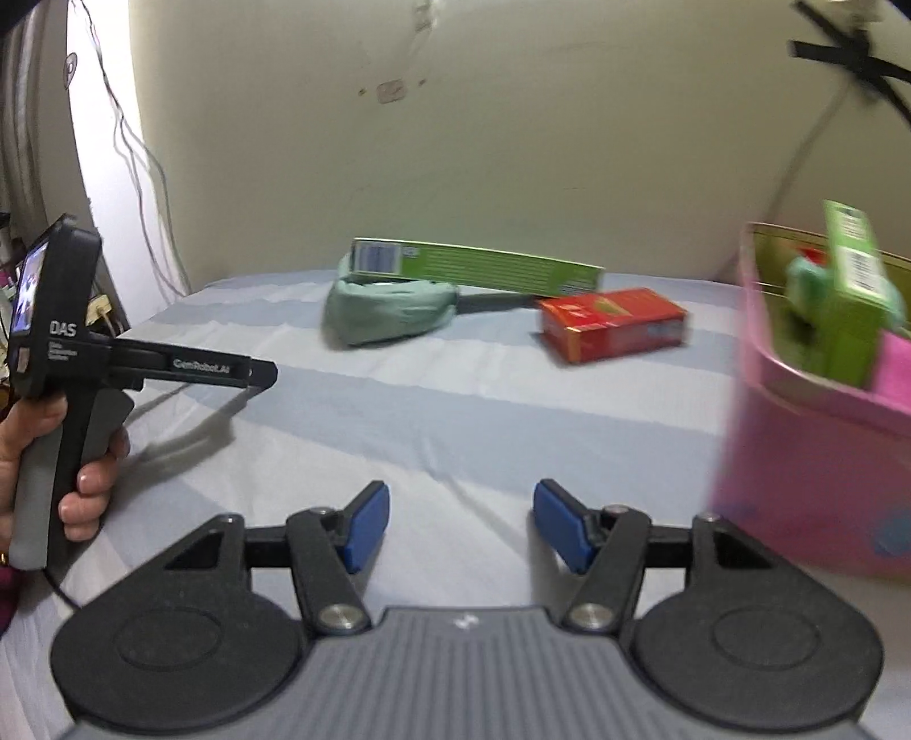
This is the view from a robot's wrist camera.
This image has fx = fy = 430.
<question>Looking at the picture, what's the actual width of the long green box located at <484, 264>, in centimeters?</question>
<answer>2.9 cm.</answer>
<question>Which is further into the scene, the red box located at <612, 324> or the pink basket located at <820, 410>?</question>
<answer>The red box.</answer>
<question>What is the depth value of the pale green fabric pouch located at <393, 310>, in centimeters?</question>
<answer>29.6 cm.</answer>
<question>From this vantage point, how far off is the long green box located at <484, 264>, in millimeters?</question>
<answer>310 mm.</answer>
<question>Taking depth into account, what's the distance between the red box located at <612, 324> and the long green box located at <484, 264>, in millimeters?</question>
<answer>118 mm.</answer>
